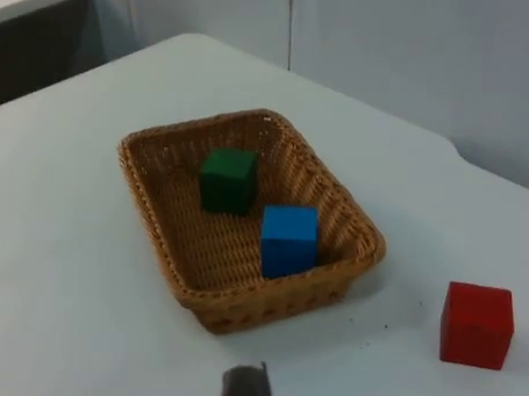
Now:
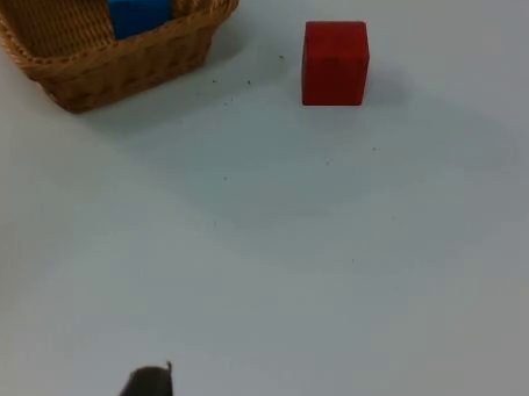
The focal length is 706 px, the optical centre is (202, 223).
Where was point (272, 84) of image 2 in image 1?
[409, 331]
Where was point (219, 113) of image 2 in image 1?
[354, 355]
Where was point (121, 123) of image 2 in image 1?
[258, 352]
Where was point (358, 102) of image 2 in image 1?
[498, 367]
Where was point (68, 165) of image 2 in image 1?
[204, 390]
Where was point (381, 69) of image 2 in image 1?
[524, 331]
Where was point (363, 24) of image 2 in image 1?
[509, 293]
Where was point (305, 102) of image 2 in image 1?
[442, 358]
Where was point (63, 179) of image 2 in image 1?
out of view
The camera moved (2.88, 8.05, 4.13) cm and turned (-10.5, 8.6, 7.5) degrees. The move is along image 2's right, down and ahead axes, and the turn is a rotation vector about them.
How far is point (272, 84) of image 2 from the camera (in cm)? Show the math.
In image 1: (409, 331)
Lens distortion: small
With the camera's turn undone = (409, 331) rotated by (10.5, -8.6, -7.5) degrees = (300, 180)
Parallax in y = 180 - 84 = 96 px
Pixels from centre = 180 - 223 = -43 px
Depth = (focal length * move down - pixels from centre * move ahead) / parallax = (706 * 8.05 - (-43) * 4.13) / 96 = (5683.3 - (-177.59)) / 96 = 5860.89 / 96 = 61.1 cm
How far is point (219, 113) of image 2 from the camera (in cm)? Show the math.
In image 1: (354, 355)
Lens distortion: small
With the camera's turn undone = (354, 355) rotated by (10.5, -8.6, -7.5) degrees = (251, 210)
Parallax in y = 210 - 113 = 97 px
Pixels from centre = 210 - 223 = -13 px
Depth = (focal length * move down - pixels from centre * move ahead) / parallax = (706 * 8.05 - (-13) * 4.13) / 97 = (5683.3 - (-53.69)) / 97 = 5736.99 / 97 = 59.1 cm
